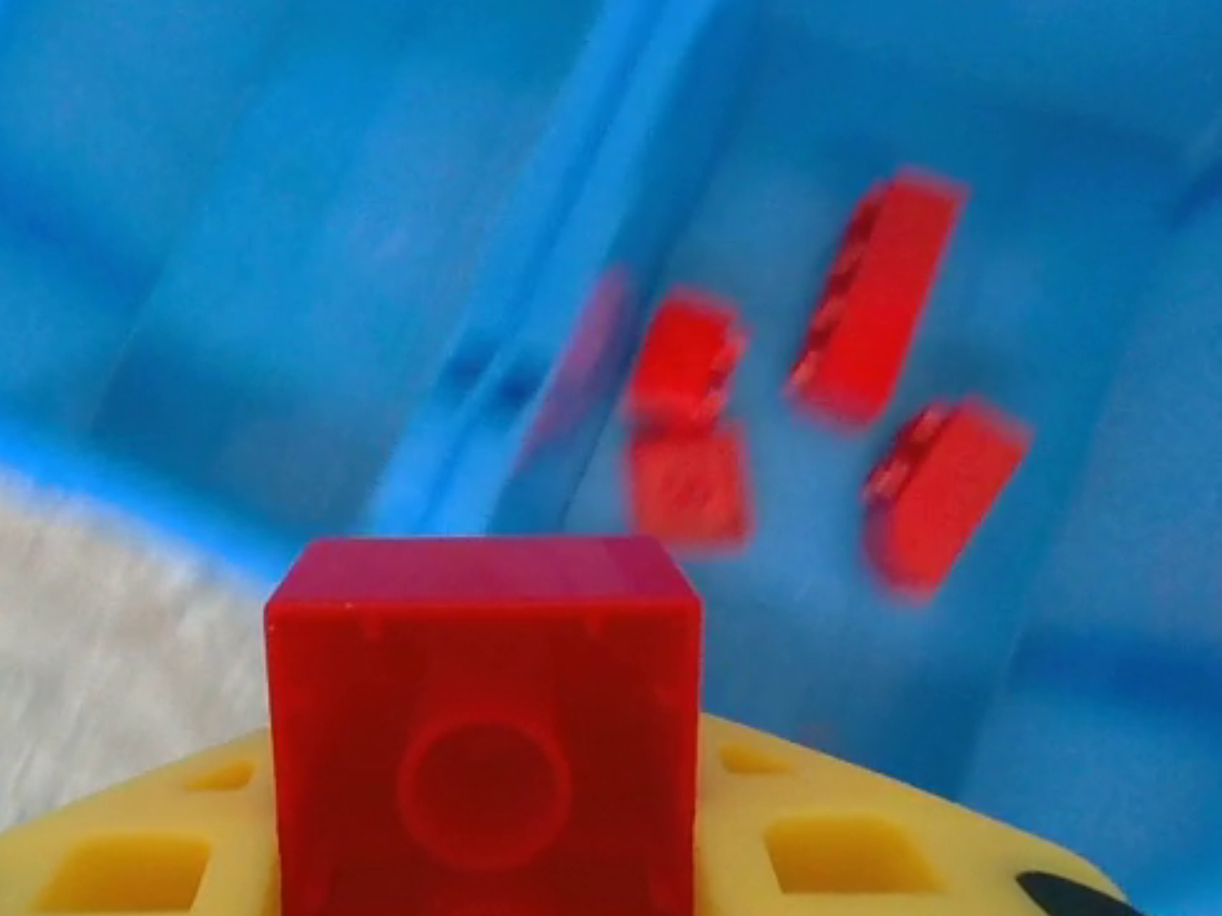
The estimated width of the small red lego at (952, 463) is 2.7 cm.
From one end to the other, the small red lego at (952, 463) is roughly 5.1 cm.
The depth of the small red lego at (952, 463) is 24.4 cm.
